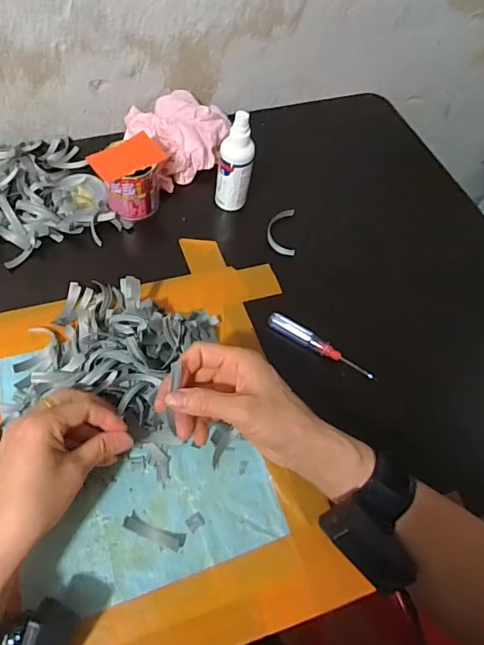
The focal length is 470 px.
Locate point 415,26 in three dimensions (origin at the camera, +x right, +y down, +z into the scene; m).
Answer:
(0.246, -0.426, 0.669)

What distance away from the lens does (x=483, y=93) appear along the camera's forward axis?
0.855m

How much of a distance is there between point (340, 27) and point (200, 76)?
20.4cm

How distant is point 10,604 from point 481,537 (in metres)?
0.357

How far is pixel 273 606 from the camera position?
390 millimetres

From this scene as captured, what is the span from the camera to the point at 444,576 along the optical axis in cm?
38.4

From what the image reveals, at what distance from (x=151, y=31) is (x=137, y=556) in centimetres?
56.1

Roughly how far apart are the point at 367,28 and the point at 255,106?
0.598 feet

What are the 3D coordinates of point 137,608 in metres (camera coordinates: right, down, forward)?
(-0.083, 0.221, 0.372)

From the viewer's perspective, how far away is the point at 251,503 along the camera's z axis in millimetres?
424

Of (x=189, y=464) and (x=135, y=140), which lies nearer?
(x=189, y=464)

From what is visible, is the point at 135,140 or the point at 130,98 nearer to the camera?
the point at 135,140

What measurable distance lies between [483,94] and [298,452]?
31.36 inches

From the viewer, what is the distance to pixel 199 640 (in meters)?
0.371

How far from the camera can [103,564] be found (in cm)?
38.2

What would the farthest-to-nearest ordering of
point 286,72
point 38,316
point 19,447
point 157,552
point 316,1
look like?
point 286,72
point 316,1
point 38,316
point 157,552
point 19,447

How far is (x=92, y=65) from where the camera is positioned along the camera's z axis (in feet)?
1.783

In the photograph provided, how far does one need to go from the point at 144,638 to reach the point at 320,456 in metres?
0.192

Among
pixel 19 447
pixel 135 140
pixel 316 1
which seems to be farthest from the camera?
pixel 316 1

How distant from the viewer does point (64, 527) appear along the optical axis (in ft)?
1.275

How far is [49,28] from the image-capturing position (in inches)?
19.25

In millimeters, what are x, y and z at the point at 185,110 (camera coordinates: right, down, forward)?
(-75, -278, 589)
